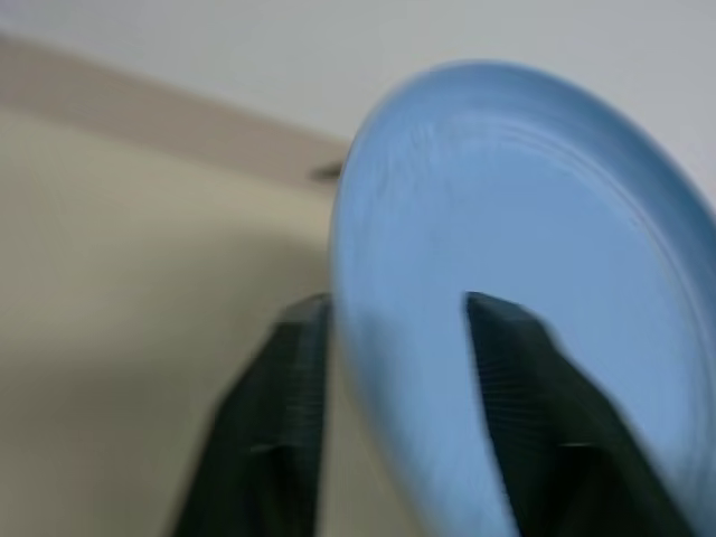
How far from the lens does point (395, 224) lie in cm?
14.1

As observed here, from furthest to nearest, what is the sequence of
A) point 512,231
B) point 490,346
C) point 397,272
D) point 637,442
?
point 512,231 > point 397,272 > point 490,346 > point 637,442

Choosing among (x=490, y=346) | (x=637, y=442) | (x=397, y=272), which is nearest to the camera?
(x=637, y=442)

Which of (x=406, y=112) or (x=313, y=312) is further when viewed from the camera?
(x=406, y=112)

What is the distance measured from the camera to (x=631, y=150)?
0.205 metres

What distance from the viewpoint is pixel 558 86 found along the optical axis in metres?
0.197

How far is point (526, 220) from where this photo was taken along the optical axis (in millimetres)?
187

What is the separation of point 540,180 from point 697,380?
111 mm

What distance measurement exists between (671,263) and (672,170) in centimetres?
4.4

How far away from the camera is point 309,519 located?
68 millimetres

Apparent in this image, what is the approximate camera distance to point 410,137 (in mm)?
163

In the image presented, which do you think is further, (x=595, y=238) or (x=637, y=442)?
(x=595, y=238)

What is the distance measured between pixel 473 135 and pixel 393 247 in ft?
0.251

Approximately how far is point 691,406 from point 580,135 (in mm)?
127

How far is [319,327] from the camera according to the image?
8.7 centimetres

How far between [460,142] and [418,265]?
0.066m

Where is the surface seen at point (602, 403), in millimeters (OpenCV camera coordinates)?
(38, 21, 69)

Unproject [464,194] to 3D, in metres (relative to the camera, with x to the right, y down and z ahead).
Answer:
(0.042, -0.030, 0.174)

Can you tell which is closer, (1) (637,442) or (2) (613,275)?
(1) (637,442)

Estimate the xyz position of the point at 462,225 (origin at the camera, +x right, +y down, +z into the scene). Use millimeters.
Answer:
(39, -17, 168)

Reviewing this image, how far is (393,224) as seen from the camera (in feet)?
0.459

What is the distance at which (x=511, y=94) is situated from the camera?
19.0cm

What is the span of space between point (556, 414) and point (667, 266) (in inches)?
7.17
